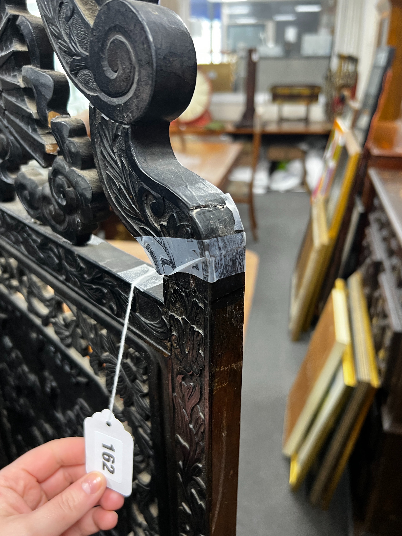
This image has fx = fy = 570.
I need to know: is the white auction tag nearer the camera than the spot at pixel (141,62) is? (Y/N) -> N
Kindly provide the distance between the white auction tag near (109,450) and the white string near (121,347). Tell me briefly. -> Estimated: 6.8cm.
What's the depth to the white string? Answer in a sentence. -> It's 32.8cm away.
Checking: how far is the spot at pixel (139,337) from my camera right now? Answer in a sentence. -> It's about 32.8cm away.
